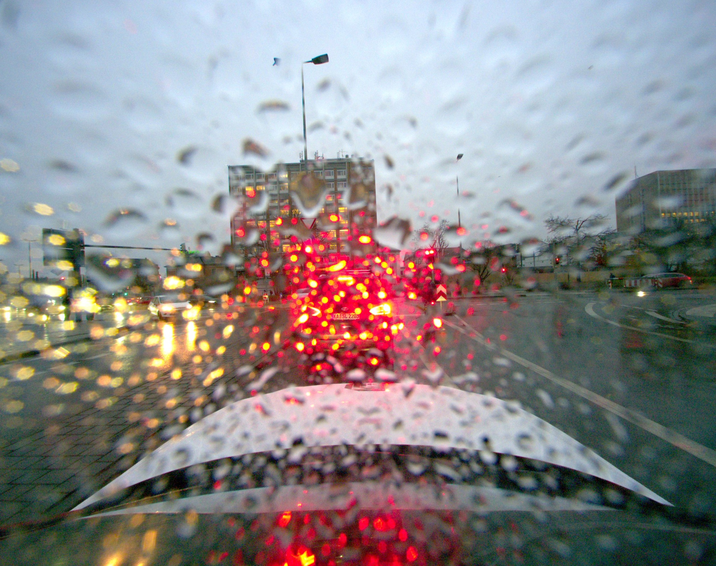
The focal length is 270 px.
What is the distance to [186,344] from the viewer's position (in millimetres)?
15794

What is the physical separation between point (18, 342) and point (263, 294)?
63.5ft

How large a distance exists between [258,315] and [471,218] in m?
23.9

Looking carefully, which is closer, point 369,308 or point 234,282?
point 369,308

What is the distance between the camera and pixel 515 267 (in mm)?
46440

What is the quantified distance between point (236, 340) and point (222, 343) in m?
0.58

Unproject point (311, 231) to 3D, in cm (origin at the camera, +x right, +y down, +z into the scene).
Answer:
(-247, -234, 1278)

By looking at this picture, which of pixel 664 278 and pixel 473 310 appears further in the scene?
pixel 664 278

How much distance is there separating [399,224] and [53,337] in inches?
632

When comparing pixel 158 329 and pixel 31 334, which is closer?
pixel 31 334

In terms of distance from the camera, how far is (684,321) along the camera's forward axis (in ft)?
28.1

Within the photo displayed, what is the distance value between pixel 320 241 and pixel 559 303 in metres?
12.8

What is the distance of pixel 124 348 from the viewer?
730cm

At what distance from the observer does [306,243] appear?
12713mm

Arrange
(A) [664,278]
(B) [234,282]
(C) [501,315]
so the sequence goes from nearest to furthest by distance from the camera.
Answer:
(C) [501,315] → (A) [664,278] → (B) [234,282]

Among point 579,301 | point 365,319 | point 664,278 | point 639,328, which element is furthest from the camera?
point 664,278

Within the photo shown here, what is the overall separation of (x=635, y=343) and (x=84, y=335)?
17336 mm

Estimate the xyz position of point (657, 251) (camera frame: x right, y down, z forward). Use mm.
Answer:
(60497, -6084, 55088)

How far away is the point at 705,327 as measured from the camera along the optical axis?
25.0 feet

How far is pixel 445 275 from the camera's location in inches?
606

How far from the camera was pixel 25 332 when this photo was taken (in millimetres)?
12958

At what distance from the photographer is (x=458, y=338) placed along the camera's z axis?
39.4 ft

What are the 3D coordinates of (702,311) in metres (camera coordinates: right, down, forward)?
(12.37, 1.08, 9.76)
